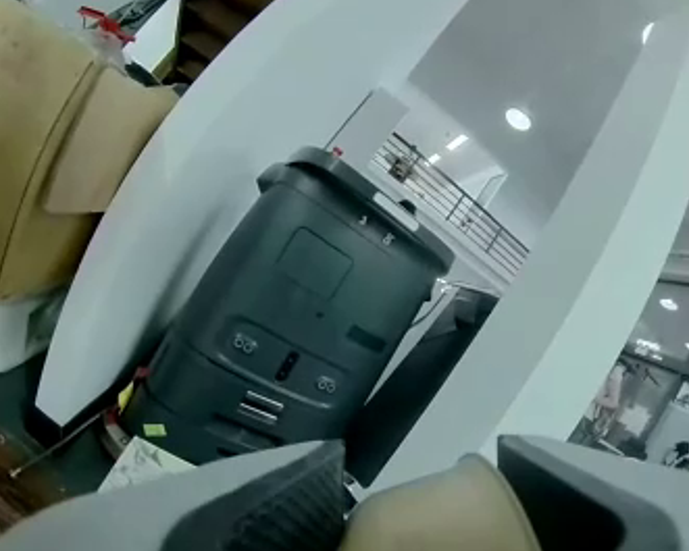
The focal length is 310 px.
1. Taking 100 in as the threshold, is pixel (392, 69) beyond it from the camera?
Nope.
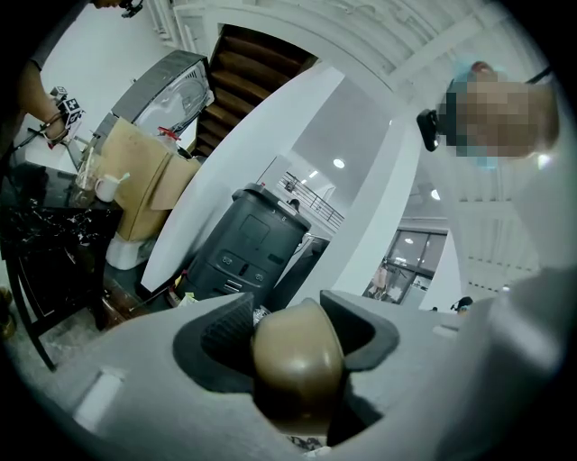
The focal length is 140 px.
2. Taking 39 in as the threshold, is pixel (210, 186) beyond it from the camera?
Nope.
